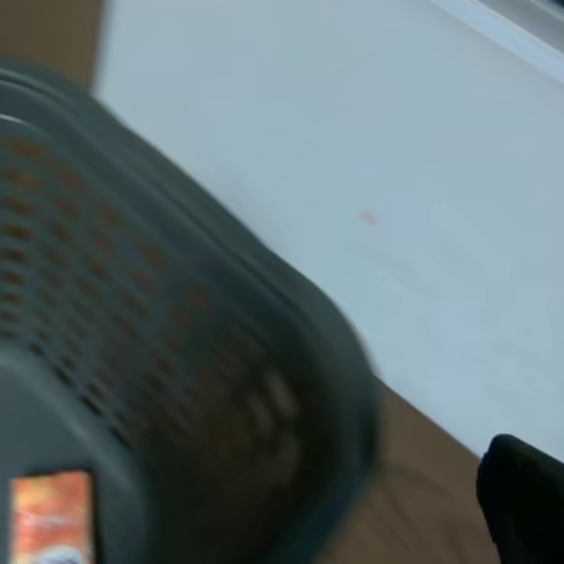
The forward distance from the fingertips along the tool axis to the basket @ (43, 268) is 25.7 cm.
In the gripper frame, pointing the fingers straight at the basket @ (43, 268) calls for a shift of 13.6 cm left and 7.7 cm down.
